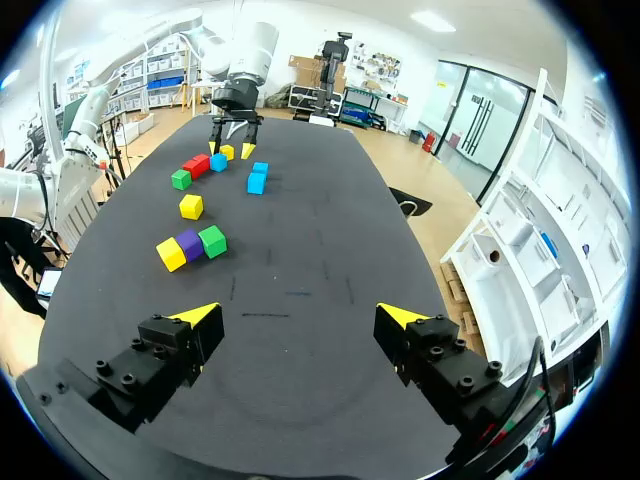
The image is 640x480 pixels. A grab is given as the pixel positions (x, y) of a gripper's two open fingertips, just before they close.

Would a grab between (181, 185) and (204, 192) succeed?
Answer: No

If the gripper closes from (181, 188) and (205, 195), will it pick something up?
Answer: No

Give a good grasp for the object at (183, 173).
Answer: [[171, 181], [191, 186]]

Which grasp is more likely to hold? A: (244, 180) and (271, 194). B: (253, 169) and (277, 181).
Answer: A

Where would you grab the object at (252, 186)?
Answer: [[243, 185], [269, 188]]

